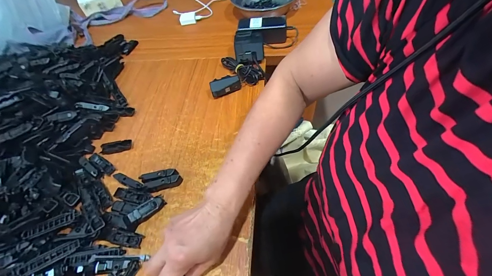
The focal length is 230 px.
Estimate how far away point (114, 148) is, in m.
0.473
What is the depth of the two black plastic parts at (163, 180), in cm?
42.3
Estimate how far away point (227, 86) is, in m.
0.522
